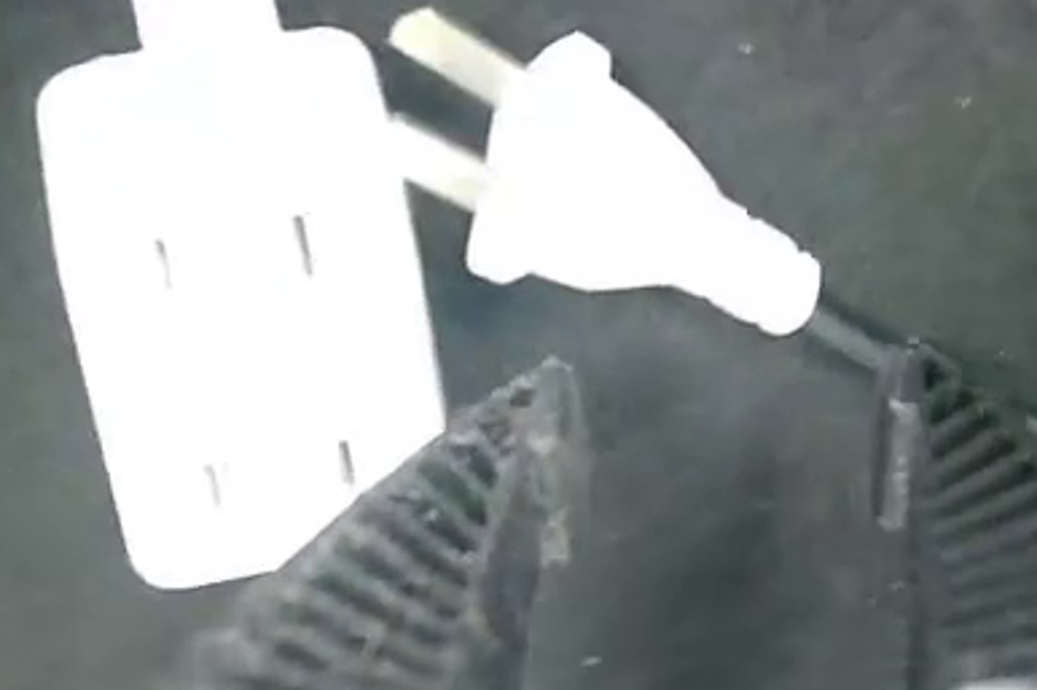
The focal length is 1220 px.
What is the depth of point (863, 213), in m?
0.139
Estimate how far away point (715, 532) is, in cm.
14.7
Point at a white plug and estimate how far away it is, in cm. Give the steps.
Position in the image: (592, 202)
Endpoints: (582, 287), (620, 84)
Size in pixels = sqrt((620 - 582)**2 + (287 - 84)**2) = 207 px
Physical size ~ 2.2 cm
Depth = focal length * physical size / size in pixels = 1220 * 2.2 / 207 = 13.0 cm
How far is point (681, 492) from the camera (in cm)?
14.4
